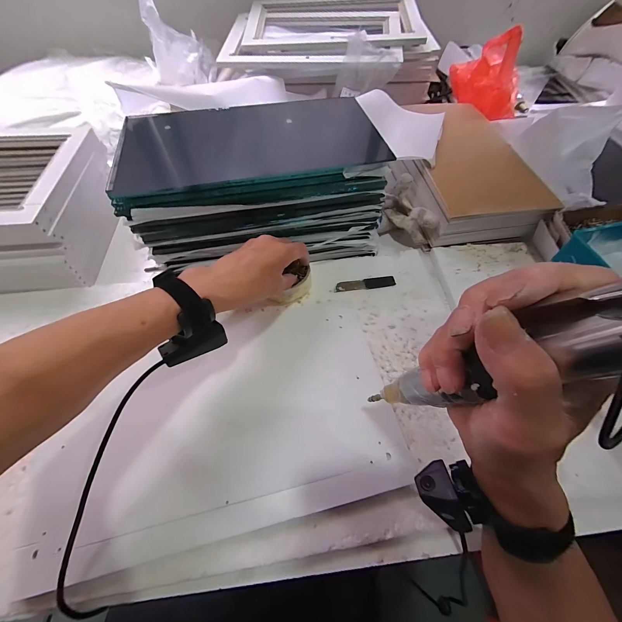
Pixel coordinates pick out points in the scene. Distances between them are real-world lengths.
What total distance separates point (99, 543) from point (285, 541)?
186 millimetres

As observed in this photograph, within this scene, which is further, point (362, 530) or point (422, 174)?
point (422, 174)

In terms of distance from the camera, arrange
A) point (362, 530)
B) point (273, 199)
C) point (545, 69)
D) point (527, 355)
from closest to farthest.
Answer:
point (527, 355), point (362, 530), point (273, 199), point (545, 69)

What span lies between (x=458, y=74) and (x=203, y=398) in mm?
976

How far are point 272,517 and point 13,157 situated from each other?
2.851 feet

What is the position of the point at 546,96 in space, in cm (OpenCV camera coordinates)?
(82.4, -74.9, 95.0)

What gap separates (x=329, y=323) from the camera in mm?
413

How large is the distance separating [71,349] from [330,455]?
0.895 ft

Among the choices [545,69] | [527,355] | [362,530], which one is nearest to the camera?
[527,355]

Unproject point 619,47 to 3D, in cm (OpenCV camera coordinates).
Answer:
(86.3, -73.6, 76.0)

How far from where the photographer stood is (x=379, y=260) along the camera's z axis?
1.654 feet

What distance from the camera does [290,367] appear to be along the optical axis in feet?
1.236

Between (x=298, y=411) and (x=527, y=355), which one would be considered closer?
(x=527, y=355)

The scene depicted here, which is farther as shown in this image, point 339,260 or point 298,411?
point 339,260

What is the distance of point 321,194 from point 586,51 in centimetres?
110.0

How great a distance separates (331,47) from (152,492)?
0.887m

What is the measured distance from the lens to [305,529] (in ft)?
0.971

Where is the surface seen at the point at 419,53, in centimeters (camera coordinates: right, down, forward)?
(26.3, -62.4, 65.9)

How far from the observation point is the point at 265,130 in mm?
505

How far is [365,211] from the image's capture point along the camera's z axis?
0.426 metres

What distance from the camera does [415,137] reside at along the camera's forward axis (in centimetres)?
58.5

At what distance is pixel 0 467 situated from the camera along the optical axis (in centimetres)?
18.2

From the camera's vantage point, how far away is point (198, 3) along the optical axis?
86.2 centimetres
